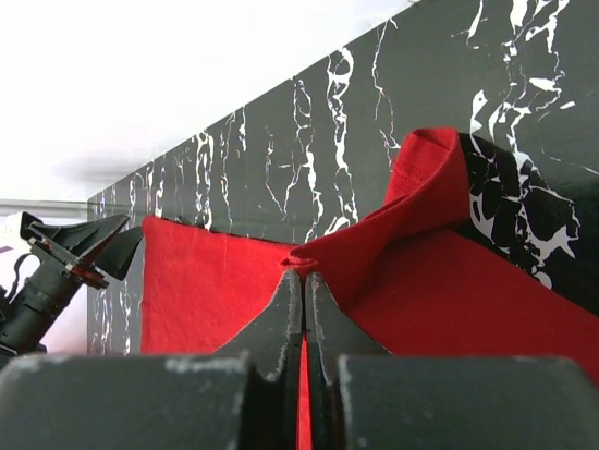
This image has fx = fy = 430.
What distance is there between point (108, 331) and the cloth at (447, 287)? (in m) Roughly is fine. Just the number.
0.68
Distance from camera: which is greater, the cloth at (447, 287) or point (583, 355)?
cloth at (447, 287)
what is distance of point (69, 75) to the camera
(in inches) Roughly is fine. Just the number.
13
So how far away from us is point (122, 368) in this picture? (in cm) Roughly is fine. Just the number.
3
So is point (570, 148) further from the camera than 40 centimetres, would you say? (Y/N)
N.
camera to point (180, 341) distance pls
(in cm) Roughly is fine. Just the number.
50
